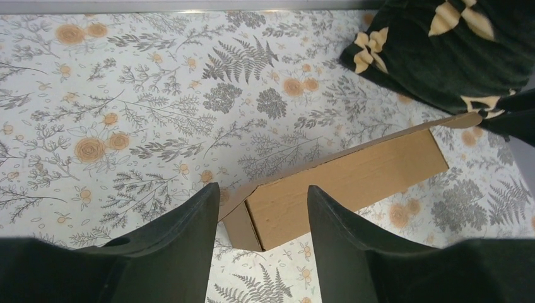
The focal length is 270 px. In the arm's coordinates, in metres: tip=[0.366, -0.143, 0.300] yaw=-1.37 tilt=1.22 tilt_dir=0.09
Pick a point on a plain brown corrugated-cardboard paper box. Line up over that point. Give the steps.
Plain brown corrugated-cardboard paper box: at (366, 173)
Going straight down, the gripper lands at: (215, 226)
Error right in the image ≈ 0.144 m
Error up in the image ≈ 0.047 m
Image right, in the arm's axes = (cos(yaw), sin(yaw)) = (cos(-1.37), sin(-1.37)) = (0.199, -0.980)
Image up, in the arm's axes = (-sin(yaw), cos(yaw)) = (0.980, 0.199)
Move = error right × image right + error up × image up = 0.144 × (0.199, -0.980) + 0.047 × (0.980, 0.199) = (0.075, -0.132) m
Goal = tip + move = (0.366, -0.143) + (0.075, -0.132) = (0.441, -0.275) m
Distance to move = √(0.075² + (-0.132)²) = 0.152 m
Lined up before the move (within 0.02 m)? 0.152 ≥ 0.02, so no
